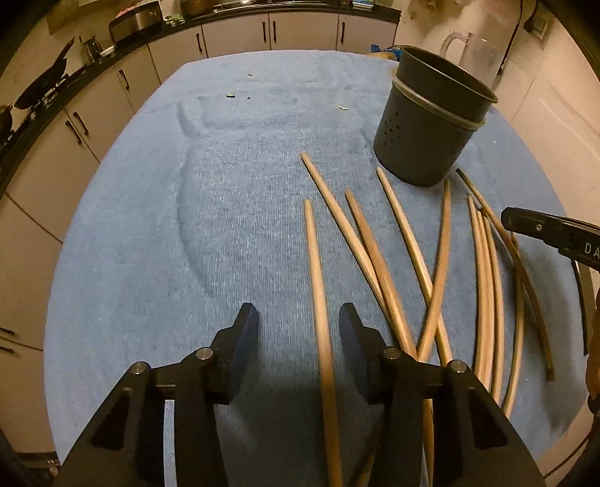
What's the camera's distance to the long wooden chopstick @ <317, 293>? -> The depth is 0.127 meters.
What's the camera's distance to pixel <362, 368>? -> The depth is 0.077 meters.
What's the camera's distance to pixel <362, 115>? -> The depth is 0.214 meters.
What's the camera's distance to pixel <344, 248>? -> The depth is 0.144 meters.
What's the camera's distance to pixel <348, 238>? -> The depth is 0.142 meters.
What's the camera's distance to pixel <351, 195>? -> The depth is 0.158 meters.
